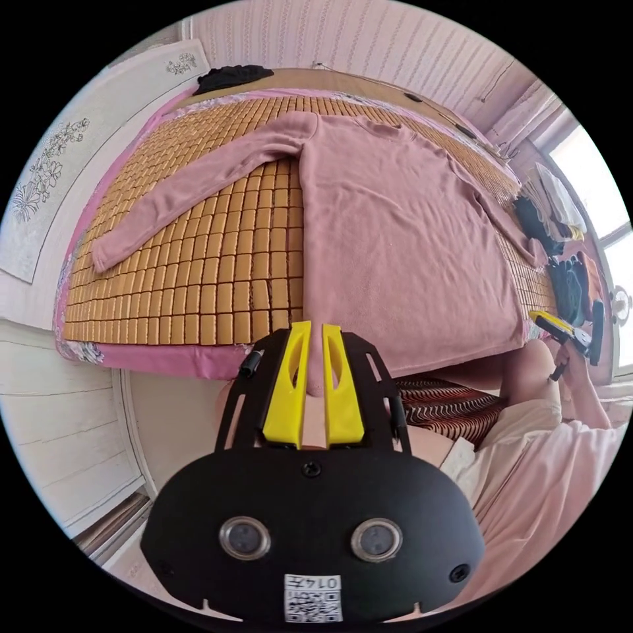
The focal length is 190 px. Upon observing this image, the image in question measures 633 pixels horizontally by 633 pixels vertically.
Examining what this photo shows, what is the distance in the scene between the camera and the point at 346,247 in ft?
0.837

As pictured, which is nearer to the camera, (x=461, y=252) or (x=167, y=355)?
(x=167, y=355)

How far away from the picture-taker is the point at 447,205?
311 millimetres

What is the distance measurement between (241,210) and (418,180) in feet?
1.273

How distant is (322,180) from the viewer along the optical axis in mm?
270

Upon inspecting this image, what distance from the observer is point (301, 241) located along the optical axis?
0.250 m

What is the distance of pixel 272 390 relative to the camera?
0.250 feet

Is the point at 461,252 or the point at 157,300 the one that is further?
the point at 461,252

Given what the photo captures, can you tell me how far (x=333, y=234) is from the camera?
0.839 ft

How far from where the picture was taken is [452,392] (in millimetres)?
386

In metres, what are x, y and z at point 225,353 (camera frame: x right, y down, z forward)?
(-0.123, 0.038, 0.226)

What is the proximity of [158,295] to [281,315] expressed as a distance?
0.197 m

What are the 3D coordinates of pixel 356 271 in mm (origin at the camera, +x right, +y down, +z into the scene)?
(54, -74, 251)

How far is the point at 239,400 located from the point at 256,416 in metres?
0.013

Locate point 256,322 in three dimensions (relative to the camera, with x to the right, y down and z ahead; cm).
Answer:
(-7.8, -0.2, 22.6)

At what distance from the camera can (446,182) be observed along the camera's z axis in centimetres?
33.7

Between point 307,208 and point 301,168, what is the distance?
9.8cm

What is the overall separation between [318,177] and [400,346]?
0.314 m

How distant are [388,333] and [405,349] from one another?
4.0cm

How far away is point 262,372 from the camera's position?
84 mm
